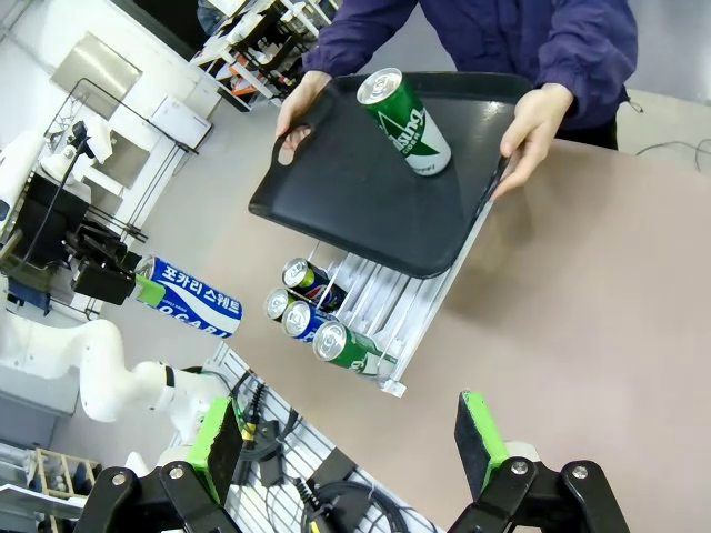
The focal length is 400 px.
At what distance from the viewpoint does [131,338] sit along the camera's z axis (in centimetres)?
318.3

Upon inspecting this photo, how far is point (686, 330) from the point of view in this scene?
14.62 inches

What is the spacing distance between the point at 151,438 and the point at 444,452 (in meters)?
2.652

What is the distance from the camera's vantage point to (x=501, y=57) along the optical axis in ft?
1.996

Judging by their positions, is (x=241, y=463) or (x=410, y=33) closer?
(x=241, y=463)

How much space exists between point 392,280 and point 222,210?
2.591m

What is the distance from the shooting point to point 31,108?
2.832 m

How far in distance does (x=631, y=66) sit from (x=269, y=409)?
0.975 m

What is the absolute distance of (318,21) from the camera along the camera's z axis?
9.918ft

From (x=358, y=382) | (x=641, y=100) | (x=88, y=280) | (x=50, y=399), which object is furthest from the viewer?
(x=50, y=399)

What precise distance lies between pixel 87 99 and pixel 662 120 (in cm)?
464.1

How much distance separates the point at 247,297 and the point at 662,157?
1.610 metres

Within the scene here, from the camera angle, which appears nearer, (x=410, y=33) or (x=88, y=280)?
(x=88, y=280)

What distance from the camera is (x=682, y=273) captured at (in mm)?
395

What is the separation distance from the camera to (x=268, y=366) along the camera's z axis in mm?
750

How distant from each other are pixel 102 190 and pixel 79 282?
13.947 ft

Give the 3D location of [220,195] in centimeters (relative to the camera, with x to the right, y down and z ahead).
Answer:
(-108.9, -64.9, 306.8)

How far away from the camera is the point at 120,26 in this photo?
3.088 metres

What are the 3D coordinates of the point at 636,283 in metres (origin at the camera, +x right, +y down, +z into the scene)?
(0.356, 0.008, 0.431)

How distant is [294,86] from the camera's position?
2.780m

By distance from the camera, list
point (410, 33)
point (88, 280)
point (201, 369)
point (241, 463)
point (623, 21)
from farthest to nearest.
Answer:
point (410, 33) → point (201, 369) → point (241, 463) → point (623, 21) → point (88, 280)

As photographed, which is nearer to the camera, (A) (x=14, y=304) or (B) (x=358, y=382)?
(B) (x=358, y=382)

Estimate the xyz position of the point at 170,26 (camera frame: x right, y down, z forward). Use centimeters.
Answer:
(-198.0, -266.9, 338.4)
